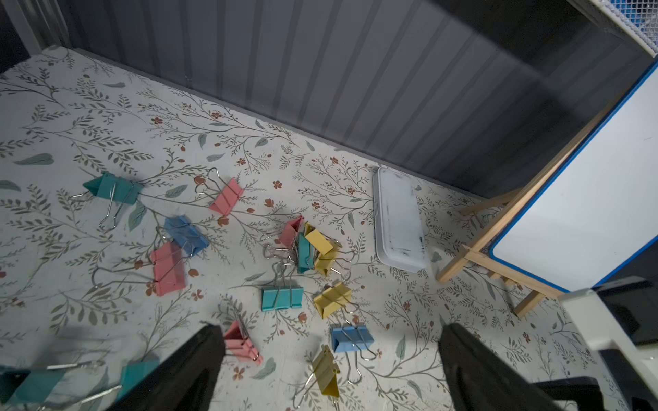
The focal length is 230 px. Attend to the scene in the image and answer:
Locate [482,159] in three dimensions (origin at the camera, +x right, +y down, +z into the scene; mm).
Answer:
(385, -108, 579)

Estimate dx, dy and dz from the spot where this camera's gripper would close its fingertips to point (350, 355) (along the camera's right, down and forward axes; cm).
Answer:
(2.7, 13.1, 20.2)

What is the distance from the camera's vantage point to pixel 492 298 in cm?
44.7

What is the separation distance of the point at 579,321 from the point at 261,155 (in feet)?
1.38

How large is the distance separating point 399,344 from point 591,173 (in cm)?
34.3

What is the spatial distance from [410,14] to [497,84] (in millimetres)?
218

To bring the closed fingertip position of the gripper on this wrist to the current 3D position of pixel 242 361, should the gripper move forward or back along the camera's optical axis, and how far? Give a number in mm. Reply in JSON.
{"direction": "forward", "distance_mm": 155}

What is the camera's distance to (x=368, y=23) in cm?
37.7

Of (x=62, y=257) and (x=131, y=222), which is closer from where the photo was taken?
(x=62, y=257)

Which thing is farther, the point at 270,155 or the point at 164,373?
the point at 270,155

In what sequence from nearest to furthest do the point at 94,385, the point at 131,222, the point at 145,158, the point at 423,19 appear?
the point at 94,385
the point at 131,222
the point at 145,158
the point at 423,19

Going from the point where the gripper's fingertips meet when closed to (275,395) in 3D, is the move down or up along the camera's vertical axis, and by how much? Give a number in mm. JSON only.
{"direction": "down", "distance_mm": 141}

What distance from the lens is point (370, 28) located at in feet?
1.25

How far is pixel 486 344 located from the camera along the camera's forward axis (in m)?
0.39

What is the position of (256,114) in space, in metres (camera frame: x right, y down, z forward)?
(-0.147, -0.173, 0.471)

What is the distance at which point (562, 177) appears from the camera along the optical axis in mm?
318

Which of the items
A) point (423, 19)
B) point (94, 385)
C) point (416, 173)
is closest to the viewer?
point (94, 385)

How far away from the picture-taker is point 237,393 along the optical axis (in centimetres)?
23.6

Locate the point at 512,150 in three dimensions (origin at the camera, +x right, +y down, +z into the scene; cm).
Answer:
(44.5, -12.3, 55.7)

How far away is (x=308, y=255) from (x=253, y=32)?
1.194 feet

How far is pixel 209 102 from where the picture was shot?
0.44 m

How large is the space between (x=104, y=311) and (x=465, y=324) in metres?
0.49

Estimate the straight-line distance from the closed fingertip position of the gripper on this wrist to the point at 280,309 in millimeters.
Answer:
221

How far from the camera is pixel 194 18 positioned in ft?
1.25

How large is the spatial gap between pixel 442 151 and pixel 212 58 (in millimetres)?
530

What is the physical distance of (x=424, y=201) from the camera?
0.53 meters
